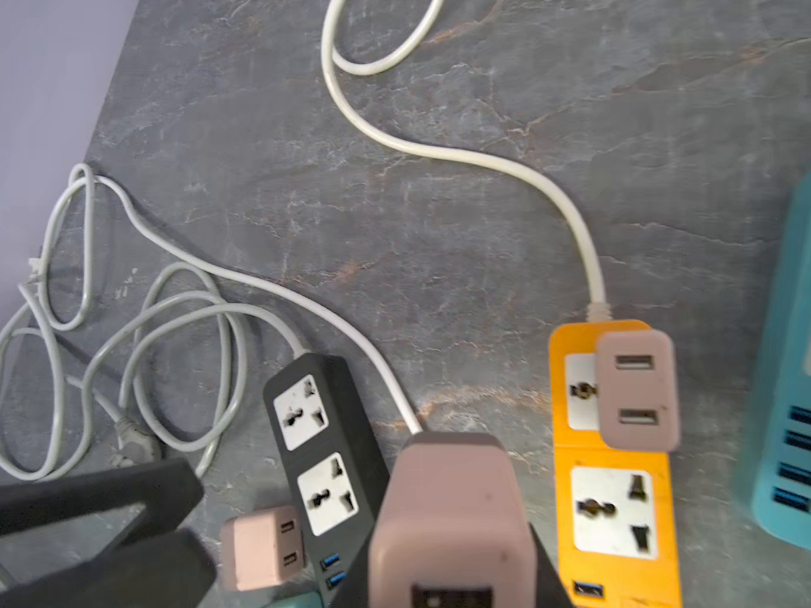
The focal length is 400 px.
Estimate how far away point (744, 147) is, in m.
0.21
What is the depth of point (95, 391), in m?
0.35
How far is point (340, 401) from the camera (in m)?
0.25
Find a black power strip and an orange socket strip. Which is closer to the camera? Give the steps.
Black power strip: pixel (334, 463), depth ≈ 23.6 cm
Orange socket strip: pixel (627, 598), depth ≈ 17.0 cm
Compare the depths: 17.0 < 23.6
Closer: orange socket strip
